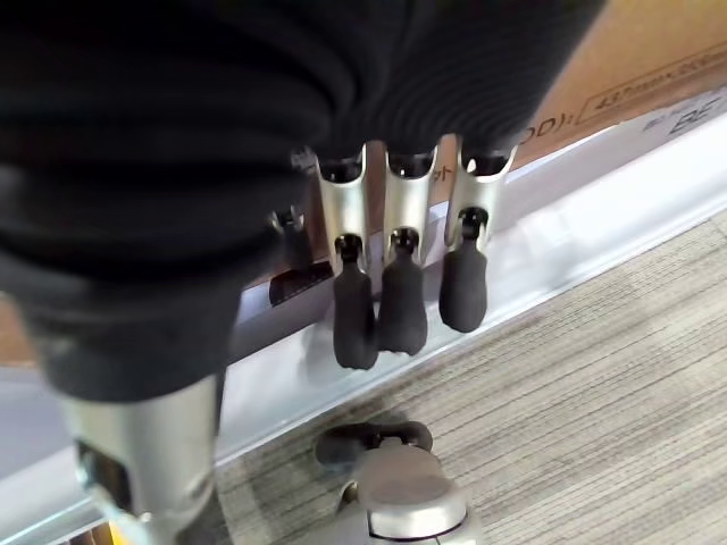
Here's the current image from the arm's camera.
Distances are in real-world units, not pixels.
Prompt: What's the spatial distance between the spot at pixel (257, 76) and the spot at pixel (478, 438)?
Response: Roughly 602 millimetres

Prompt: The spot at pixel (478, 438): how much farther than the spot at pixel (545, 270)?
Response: Roughly 425 millimetres

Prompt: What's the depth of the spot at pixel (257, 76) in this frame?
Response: Roughly 51 millimetres

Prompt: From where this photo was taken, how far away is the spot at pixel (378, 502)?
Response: Roughly 269 millimetres

